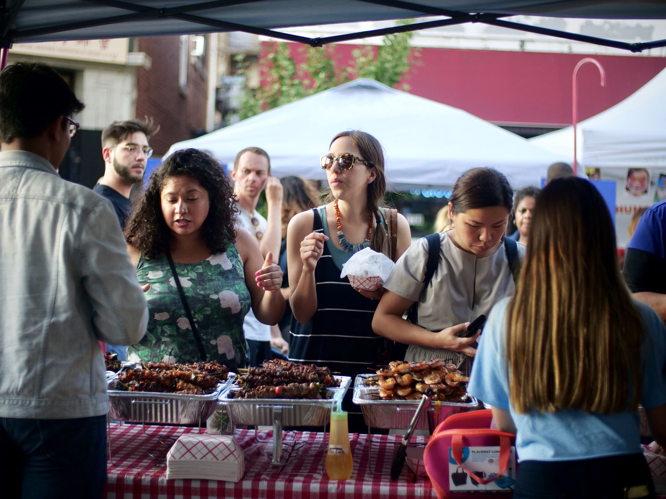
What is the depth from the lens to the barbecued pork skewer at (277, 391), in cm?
209.8
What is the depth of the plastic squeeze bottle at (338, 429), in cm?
200.4
